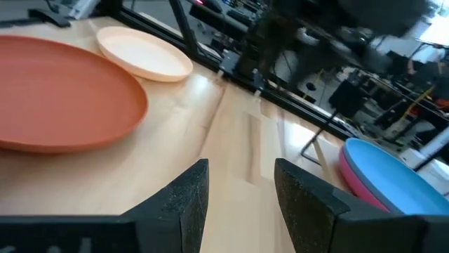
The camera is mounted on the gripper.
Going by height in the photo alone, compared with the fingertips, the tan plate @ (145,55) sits higher.
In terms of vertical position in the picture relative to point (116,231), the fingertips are further up.
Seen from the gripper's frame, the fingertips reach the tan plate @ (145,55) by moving 171 mm to the left, 30 mm up and 392 mm forward.
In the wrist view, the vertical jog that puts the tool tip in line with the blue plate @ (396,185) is 156 mm down.
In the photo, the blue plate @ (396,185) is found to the right of the gripper.
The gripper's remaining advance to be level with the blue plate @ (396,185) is 209 mm.
